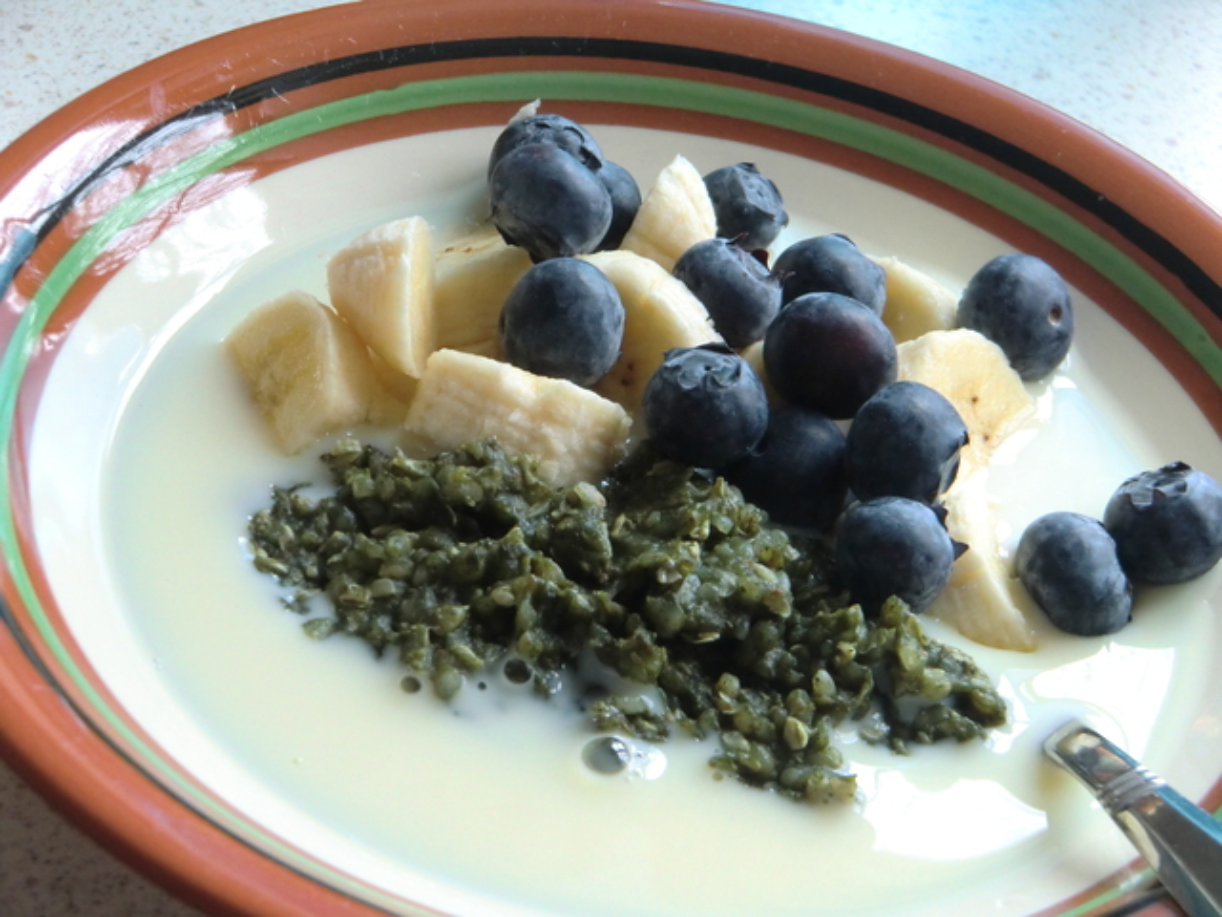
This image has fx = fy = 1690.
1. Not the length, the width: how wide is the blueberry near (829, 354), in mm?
I'd say 16 millimetres.
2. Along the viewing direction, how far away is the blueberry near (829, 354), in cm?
It's 19.6 centimetres away.
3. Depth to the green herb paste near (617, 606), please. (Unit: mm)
I'd estimate 176 millimetres.
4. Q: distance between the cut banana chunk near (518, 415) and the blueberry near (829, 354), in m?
About 0.037 metres apart.
